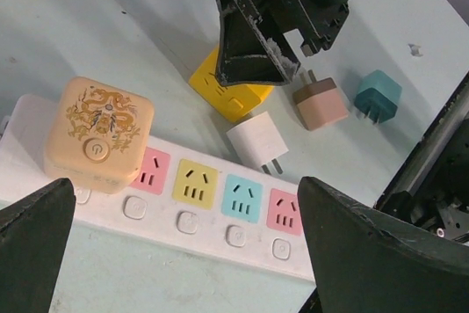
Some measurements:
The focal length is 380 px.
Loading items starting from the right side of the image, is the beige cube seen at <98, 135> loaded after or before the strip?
after
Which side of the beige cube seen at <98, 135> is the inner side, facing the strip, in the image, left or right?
right
